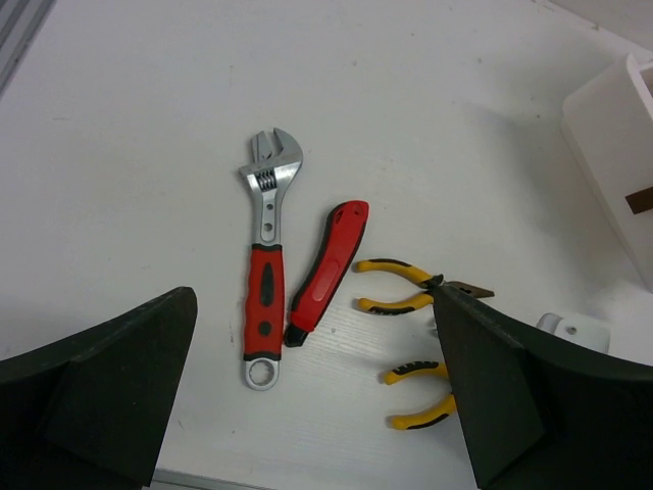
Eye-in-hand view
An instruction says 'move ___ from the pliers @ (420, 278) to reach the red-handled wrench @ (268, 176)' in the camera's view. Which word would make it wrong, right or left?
Right.
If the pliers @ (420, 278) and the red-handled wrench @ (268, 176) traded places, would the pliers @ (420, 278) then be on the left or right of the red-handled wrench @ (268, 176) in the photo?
Left.
